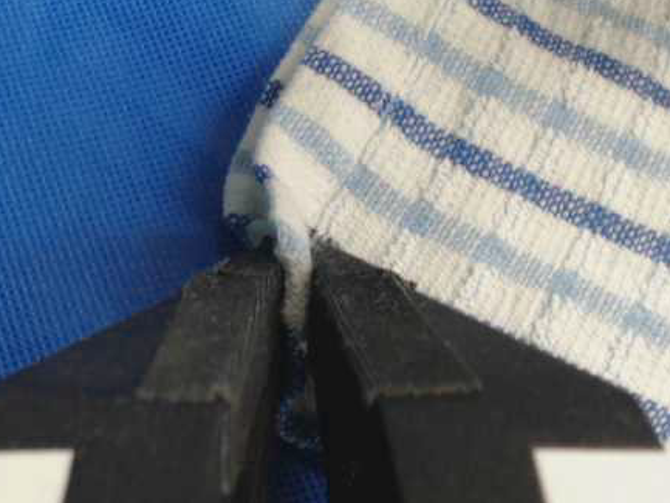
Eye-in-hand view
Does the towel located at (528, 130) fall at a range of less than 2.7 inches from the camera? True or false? false
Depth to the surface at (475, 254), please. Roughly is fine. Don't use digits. six inches
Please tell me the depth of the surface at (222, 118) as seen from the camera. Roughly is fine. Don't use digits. seven inches
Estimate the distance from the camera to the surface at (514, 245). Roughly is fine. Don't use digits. seven inches
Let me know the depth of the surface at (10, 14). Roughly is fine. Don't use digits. seven inches
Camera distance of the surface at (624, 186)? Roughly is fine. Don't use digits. seven inches
